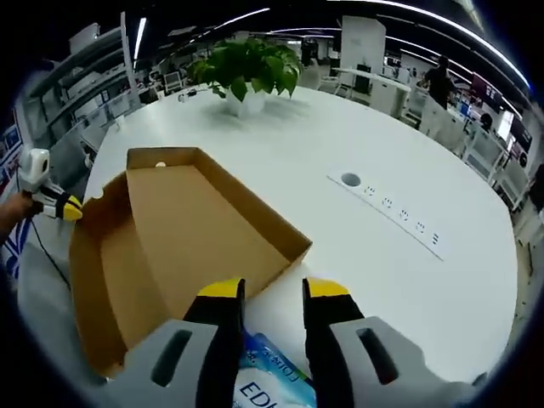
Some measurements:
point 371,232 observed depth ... 24.8 centimetres.
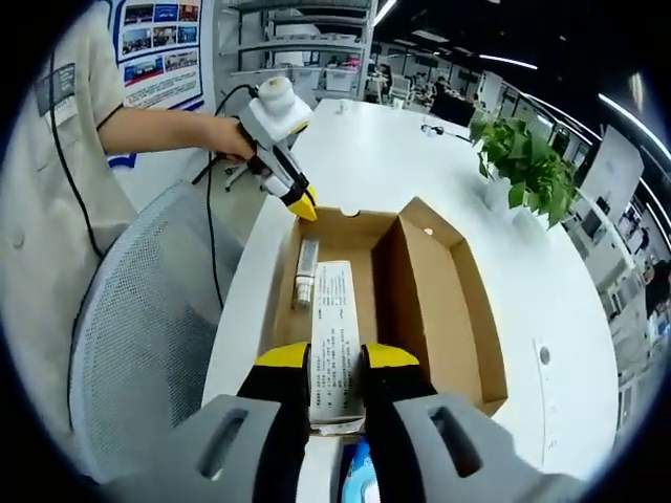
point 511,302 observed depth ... 33.8 centimetres.
